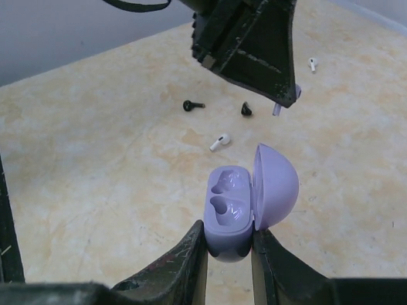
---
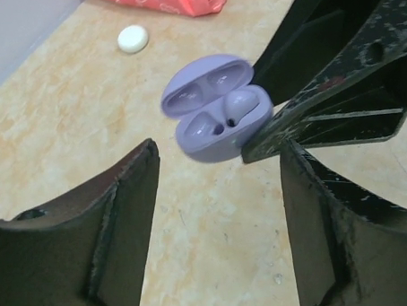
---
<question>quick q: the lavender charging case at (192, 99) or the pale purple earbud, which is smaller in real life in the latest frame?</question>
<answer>The pale purple earbud</answer>
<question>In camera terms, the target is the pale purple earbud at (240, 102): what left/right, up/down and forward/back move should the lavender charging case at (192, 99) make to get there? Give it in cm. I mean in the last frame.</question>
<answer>2.2 centimetres to the right / 0.2 centimetres down / 0.6 centimetres back</answer>
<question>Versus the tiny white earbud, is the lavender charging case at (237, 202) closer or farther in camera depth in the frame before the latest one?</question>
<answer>Closer</answer>
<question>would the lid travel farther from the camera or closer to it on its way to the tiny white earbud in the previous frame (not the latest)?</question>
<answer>Farther</answer>
